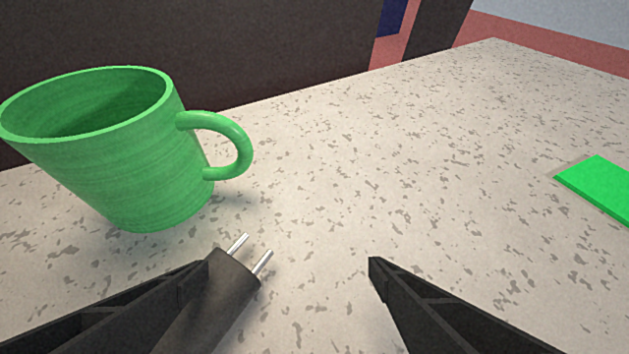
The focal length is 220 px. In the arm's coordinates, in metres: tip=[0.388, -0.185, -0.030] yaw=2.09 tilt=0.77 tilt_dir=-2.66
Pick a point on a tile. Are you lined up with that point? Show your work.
Tile: at (600, 186)
Going straight down, the gripper lands at: (291, 284)
Offset right in the picture ≈ 0.253 m
Offset up in the picture ≈ 0.072 m
Picture right, in the arm's axes = (cos(yaw), sin(yaw)) = (cos(2.09), sin(2.09)) = (-0.496, 0.868)
Picture up, in the arm's axes = (-sin(yaw), cos(yaw)) = (-0.868, -0.496)
Move = offset right × picture right + offset up × picture up = 0.253 × (-0.496, 0.868) + 0.072 × (-0.868, -0.496) = (-0.188, 0.184) m
Target = tip + move = (0.388, -0.185) + (-0.188, 0.184) = (0.200, -0.001) m
Distance to move = √((-0.188)² + 0.184²) = 0.263 m
Lined up (within 0.02 m)? 0.263 ≥ 0.02, so no
